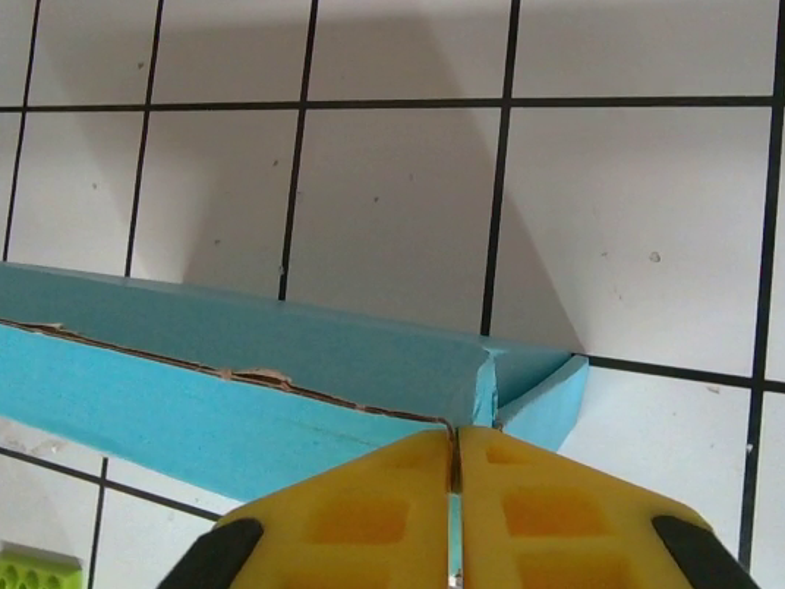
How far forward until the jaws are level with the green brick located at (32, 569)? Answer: 126 mm ahead.
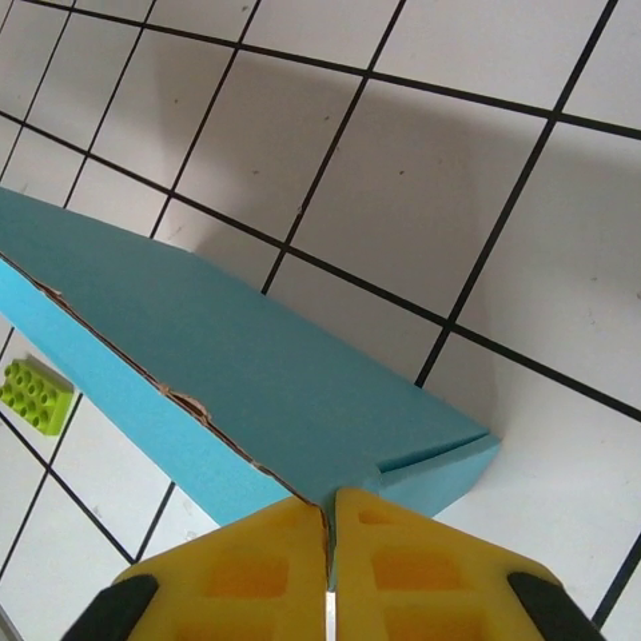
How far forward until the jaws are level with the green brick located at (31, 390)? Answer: 229 mm ahead.
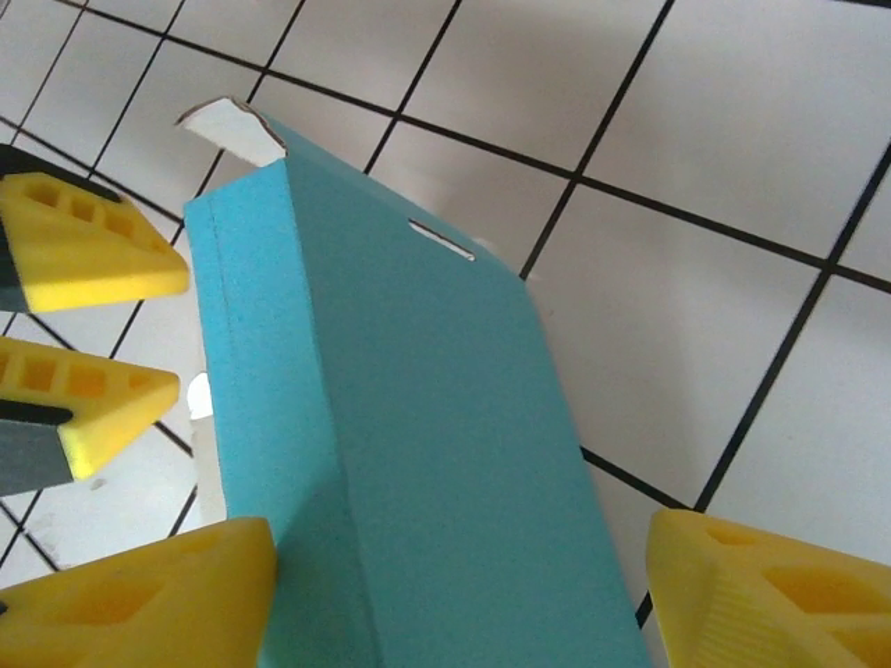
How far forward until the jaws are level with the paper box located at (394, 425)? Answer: 21 mm ahead.
